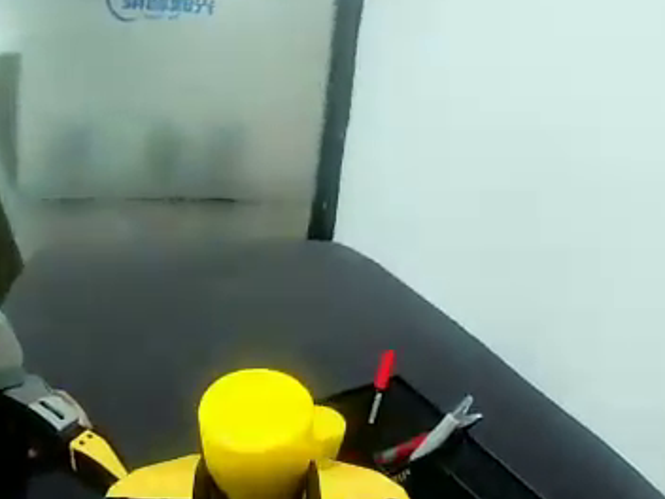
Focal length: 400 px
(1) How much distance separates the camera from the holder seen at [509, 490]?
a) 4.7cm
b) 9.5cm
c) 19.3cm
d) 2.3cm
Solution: c) 19.3cm
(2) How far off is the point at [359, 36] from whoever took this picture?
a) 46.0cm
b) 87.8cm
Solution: b) 87.8cm
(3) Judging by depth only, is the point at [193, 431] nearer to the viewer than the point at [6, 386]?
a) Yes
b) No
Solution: b) No
